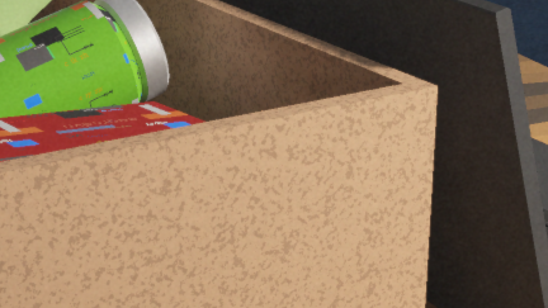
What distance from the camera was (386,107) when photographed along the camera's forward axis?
0.54 meters

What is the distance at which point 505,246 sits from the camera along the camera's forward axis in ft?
2.07

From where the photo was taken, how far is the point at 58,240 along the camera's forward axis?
46.7 cm

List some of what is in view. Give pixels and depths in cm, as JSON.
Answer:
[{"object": "laptop", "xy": [485, 189], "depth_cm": 62.5}, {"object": "jar", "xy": [39, 69], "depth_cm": 59.6}]

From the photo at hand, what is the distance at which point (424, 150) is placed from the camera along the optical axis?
0.55m

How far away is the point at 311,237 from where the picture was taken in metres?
0.53

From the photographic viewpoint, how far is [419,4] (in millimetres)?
603

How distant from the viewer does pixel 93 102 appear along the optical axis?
0.61 m
